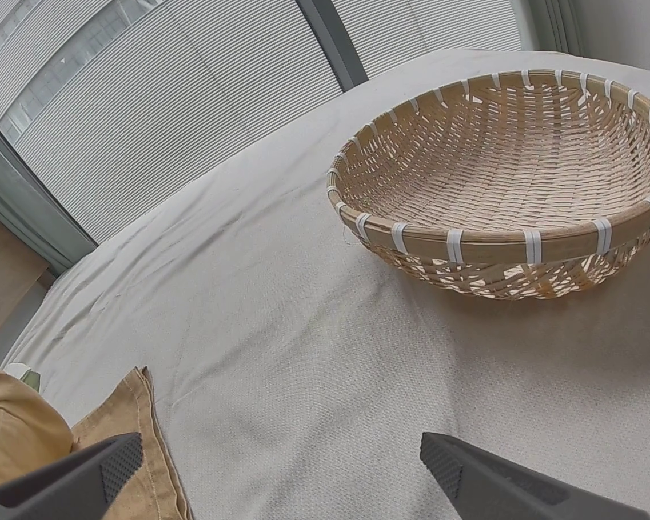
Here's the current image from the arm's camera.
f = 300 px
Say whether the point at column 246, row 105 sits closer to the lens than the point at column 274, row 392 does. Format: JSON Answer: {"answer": false}
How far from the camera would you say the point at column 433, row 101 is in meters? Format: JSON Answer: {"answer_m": 0.315}
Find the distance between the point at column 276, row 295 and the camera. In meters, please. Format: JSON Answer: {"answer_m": 0.297}
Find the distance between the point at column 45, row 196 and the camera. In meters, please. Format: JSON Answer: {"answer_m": 0.969}
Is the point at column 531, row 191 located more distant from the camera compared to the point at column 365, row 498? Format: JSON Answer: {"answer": true}
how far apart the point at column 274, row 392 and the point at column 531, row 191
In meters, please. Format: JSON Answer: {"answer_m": 0.290}
